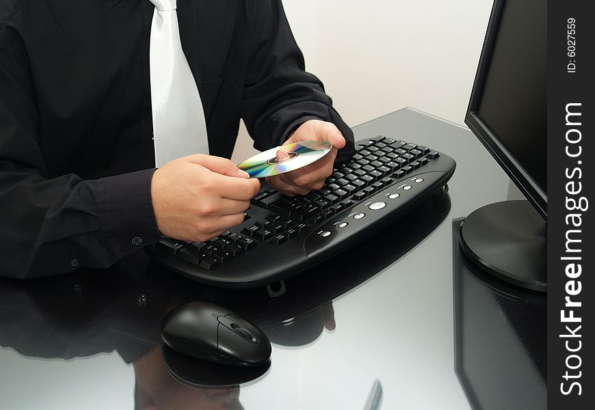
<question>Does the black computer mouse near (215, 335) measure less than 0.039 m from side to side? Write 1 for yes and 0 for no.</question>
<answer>0</answer>
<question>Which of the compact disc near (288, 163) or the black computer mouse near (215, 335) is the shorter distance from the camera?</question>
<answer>It's the black computer mouse.</answer>
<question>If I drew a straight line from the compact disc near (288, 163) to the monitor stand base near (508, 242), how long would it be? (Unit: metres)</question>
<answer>About 0.286 m apart.</answer>
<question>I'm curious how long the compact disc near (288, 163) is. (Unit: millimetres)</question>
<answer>around 116 mm</answer>
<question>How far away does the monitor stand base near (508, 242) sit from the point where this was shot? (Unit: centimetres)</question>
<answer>Its depth is about 118.5 cm.</answer>
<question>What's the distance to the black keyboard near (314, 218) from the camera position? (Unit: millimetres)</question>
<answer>Roughly 1178 mm from the viewpoint.</answer>
